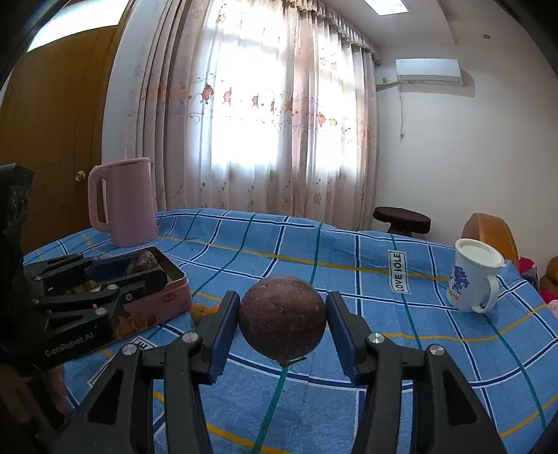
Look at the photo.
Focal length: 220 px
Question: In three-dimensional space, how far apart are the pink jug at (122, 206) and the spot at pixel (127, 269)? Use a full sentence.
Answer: The distance from the pink jug at (122, 206) to the spot at pixel (127, 269) is 0.384 m.

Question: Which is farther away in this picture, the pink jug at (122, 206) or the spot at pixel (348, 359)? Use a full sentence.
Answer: As for the pink jug at (122, 206) and the spot at pixel (348, 359), the farther away is the pink jug at (122, 206).

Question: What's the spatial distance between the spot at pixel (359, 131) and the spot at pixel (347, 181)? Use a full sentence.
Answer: The distance from the spot at pixel (359, 131) to the spot at pixel (347, 181) is 0.564 m.

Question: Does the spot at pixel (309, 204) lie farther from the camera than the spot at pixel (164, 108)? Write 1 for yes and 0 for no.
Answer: 1

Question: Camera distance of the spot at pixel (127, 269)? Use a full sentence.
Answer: The spot at pixel (127, 269) is at a depth of 0.139 m.

